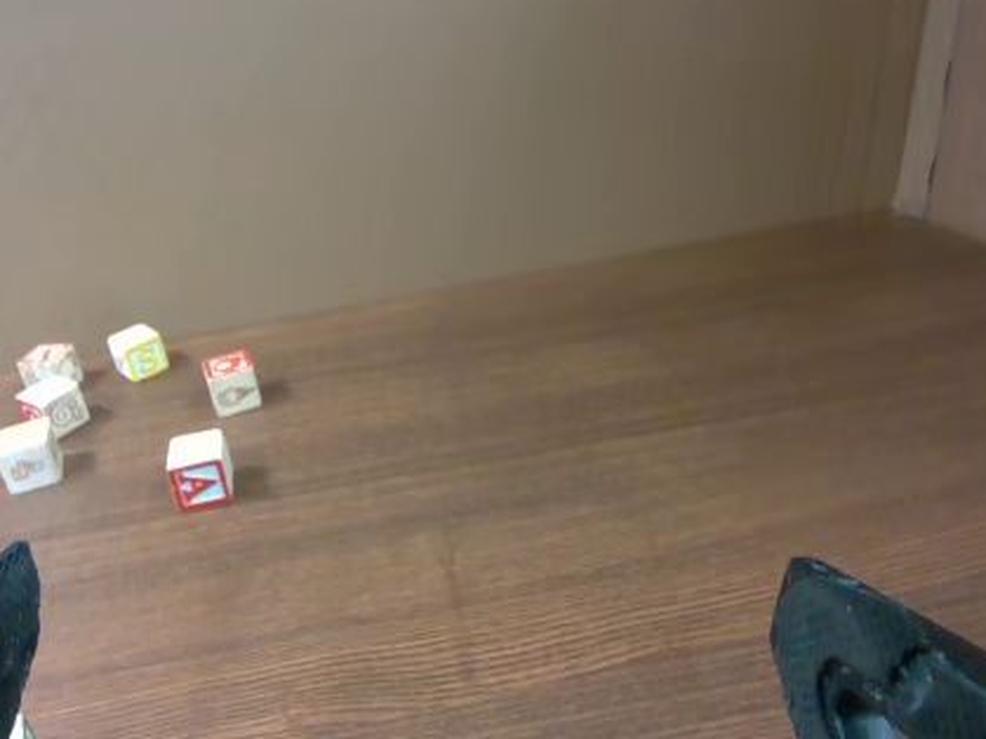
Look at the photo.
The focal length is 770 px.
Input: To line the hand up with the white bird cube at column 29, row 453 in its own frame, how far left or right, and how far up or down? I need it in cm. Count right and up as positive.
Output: -22.4, -19.0
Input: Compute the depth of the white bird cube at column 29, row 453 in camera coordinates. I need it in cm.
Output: 44.7
